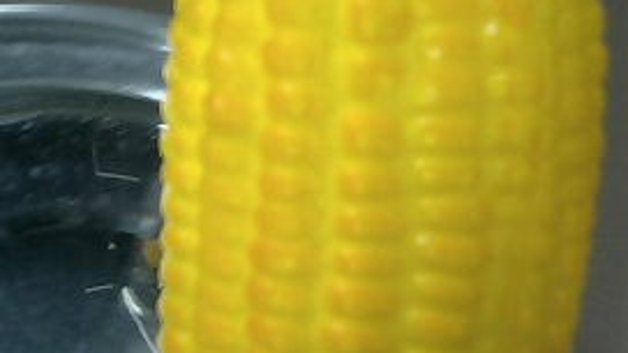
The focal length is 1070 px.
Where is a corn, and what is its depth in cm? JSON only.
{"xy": [386, 250], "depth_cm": 11.7}
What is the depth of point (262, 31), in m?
0.121
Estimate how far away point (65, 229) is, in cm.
32.3
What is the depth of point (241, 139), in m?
0.122
